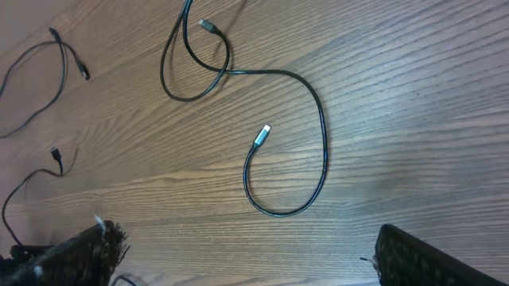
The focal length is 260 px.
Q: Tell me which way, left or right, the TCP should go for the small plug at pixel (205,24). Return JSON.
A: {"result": "left"}
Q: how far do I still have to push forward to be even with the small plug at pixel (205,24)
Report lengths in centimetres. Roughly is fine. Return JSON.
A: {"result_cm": 33}
